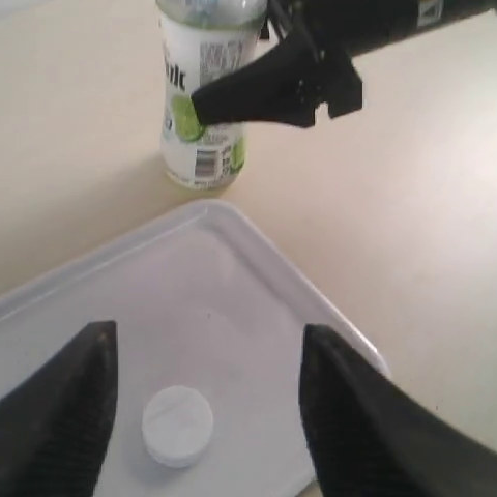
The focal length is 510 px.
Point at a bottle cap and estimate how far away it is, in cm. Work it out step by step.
Location: (177, 425)
Endpoints: (142, 419), (211, 433)
Size in the image = √((211 - 142)² + (433 - 419)²) = 70 px
Real size ≈ 3.7 cm
Distance = focal length · real size / size in the image = 510 · 3.7 / 70 = 27.0 cm
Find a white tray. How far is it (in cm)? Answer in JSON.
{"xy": [222, 269], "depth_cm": 33.7}
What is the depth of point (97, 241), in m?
0.344
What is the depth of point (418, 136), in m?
0.417
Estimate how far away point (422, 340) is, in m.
0.312
